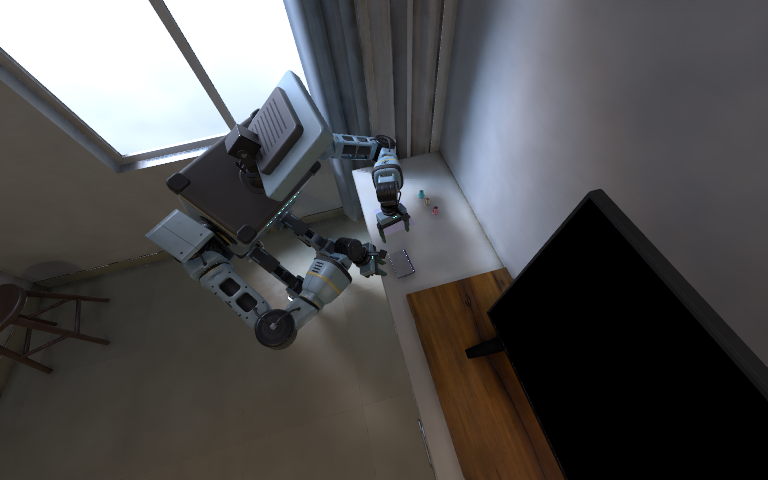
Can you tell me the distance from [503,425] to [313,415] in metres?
0.949

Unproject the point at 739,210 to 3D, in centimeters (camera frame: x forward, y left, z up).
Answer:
(39.4, -51.4, 4.3)

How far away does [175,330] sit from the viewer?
164.4 centimetres

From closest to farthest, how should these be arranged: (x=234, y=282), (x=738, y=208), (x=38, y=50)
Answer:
(x=738, y=208), (x=234, y=282), (x=38, y=50)

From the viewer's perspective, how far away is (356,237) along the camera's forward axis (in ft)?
6.254

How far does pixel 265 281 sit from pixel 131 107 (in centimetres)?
108.3

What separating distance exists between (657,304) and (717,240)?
18.4 cm

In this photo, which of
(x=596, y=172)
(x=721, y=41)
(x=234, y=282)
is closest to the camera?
(x=721, y=41)

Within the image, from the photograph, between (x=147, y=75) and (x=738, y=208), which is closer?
(x=738, y=208)

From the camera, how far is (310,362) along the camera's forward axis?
1498 millimetres

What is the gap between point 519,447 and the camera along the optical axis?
2.633 ft

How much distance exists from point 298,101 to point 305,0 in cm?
47.9

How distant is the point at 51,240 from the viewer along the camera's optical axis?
1.562 m

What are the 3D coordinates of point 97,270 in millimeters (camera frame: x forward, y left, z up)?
(1847, 1942, -207)

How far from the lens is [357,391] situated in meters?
1.409

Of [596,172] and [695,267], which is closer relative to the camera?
[695,267]

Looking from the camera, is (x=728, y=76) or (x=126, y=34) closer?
(x=728, y=76)

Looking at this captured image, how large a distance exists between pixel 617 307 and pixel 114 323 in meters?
2.439

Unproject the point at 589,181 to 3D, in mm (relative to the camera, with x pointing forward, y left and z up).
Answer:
(626, -472, 134)

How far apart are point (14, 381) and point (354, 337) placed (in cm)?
195.2

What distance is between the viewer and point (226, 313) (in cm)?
167.9

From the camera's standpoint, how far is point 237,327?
1628mm

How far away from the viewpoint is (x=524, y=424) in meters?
0.830
